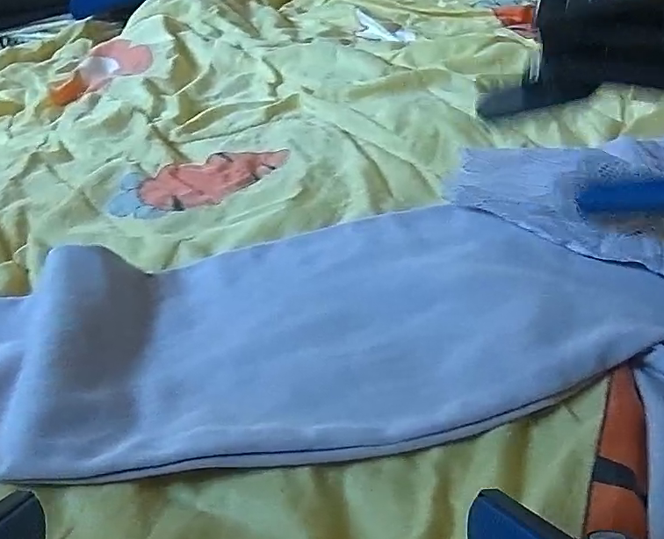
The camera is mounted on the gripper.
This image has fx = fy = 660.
the yellow quilt seen at (266, 143) depth (inches) = 14.4
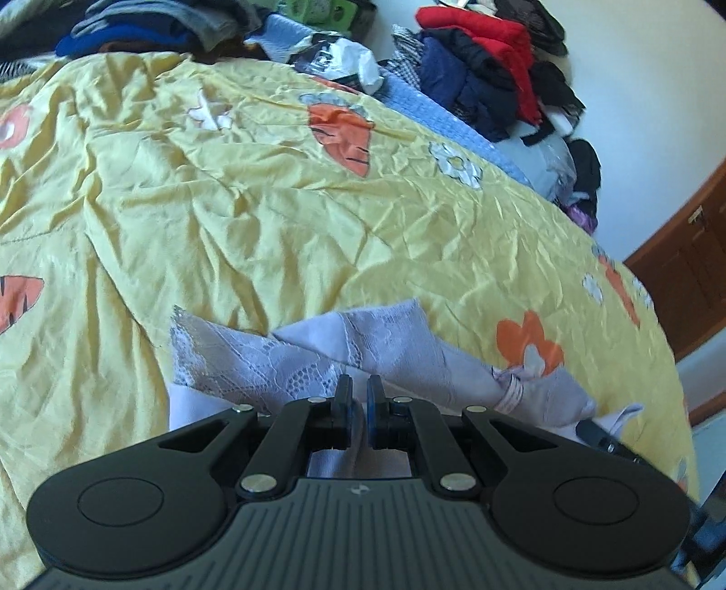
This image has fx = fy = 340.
the small lavender garment seen at (399, 354) depth (inches) = 8.5
